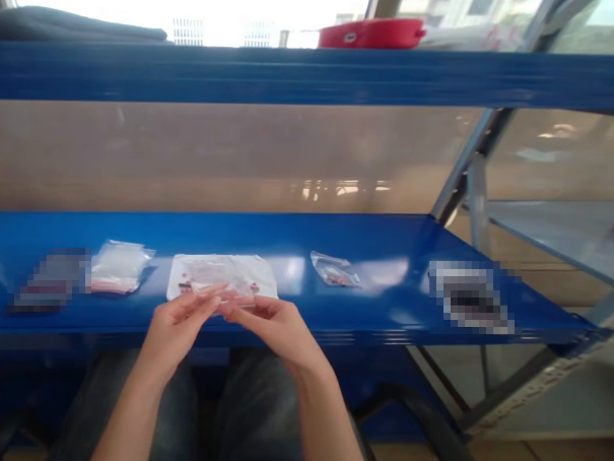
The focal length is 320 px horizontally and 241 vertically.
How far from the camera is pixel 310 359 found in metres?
0.344

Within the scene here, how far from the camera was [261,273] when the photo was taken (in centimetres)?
56.6

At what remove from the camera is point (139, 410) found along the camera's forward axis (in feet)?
0.946

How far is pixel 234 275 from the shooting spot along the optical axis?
54.5 centimetres

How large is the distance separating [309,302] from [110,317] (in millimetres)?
696

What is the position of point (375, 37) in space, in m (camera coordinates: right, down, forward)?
(0.055, -0.205, 0.256)

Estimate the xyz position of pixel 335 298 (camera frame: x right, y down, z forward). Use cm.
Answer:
(7.5, 27.3, 109.9)

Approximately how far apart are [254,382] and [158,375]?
270mm

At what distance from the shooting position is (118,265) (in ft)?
1.559

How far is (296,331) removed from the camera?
361 mm

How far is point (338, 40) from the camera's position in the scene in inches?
10.72

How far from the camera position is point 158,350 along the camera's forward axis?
312 millimetres

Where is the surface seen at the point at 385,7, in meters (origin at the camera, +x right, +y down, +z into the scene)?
(0.174, -0.656, 0.705)

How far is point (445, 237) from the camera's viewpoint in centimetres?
91.3
